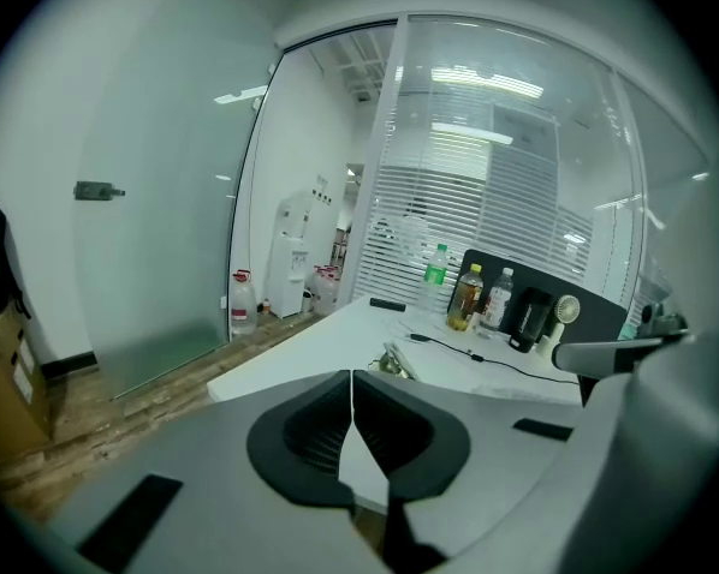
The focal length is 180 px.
How long would a straight line from point (273,345) to point (242,208) be? I need it in cm. Answer: 119.7 centimetres
Estimate the depth separation of point (273,345) relative to point (312,341). I need it in cm. Answer: 108.0 centimetres
Compare the depth of point (244,342) and point (498,213). Which is farther? Answer: Point (244,342)
How far into the scene is point (376,329), counting from the camera? I need it in cm. Answer: 42.2 centimetres
